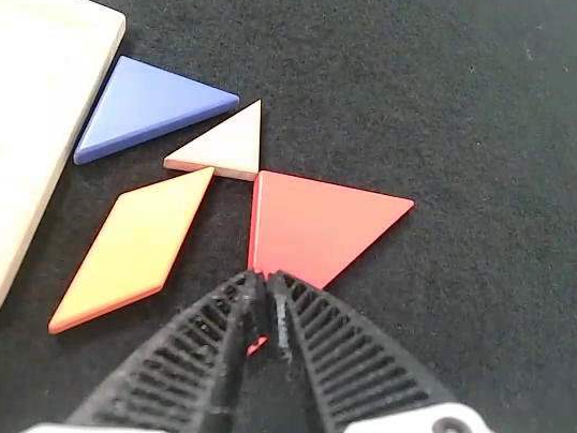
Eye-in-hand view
[request] What is the depth value of point (138, 389)? Use cm.
[reply] 9.2 cm
[request] Does point (445, 139) lie farther from the camera than point (274, 173)?
[reply] yes
[request] What's the as-the-crow-flies distance from point (245, 424) to point (445, 139)? Use cm.
[reply] 15.0 cm
[request] What's the depth to point (195, 25)? Use cm.
[reply] 20.3 cm
[request] So how far away from us is point (245, 424) in this picture? Use cm.
[reply] 15.5 cm
[request] depth of point (325, 274)
Use cm.
[reply] 17.5 cm
